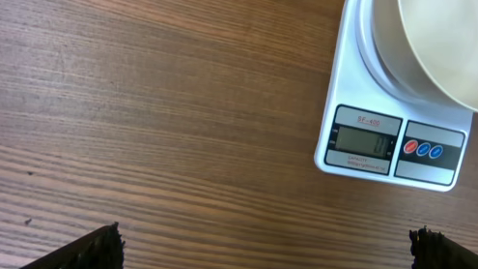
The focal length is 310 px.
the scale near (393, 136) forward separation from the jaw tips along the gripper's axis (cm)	19.0
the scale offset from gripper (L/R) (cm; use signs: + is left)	-11.0
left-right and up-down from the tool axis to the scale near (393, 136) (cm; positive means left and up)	-11.0, -5.8
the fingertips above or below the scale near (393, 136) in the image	below
